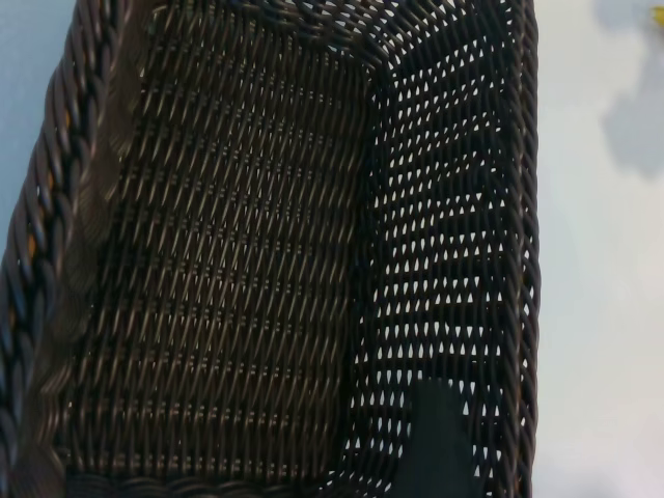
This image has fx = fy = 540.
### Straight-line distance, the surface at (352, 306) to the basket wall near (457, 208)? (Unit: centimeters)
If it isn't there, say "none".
7.0

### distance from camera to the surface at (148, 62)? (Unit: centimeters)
22.9

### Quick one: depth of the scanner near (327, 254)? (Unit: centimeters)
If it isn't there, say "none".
none

